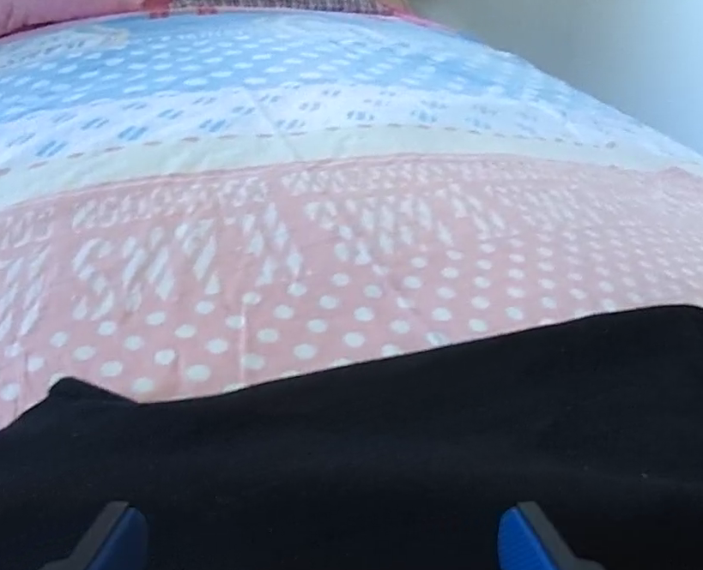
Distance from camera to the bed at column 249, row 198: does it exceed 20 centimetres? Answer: yes
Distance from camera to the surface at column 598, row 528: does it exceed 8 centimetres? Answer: yes
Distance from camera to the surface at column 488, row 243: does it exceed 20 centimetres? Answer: yes
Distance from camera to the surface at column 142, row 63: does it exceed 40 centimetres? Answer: yes
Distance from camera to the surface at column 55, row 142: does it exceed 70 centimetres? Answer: no
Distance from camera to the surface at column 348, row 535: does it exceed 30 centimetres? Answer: no
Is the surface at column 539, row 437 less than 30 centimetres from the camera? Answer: yes
